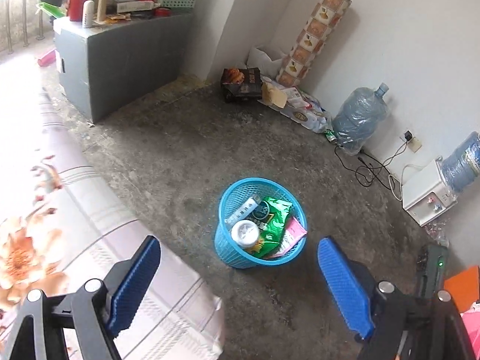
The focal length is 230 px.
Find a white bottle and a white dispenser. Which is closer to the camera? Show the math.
White bottle: at (245, 234), depth ≈ 51.4 cm
White dispenser: at (426, 196), depth ≈ 111.3 cm
Depths: 51.4 < 111.3
Answer: white bottle
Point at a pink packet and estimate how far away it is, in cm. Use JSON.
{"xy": [292, 234], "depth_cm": 61.7}
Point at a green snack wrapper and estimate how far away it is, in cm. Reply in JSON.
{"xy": [270, 222], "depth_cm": 65.3}
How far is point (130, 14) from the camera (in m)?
0.649
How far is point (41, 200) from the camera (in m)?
0.178
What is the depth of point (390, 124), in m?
1.265
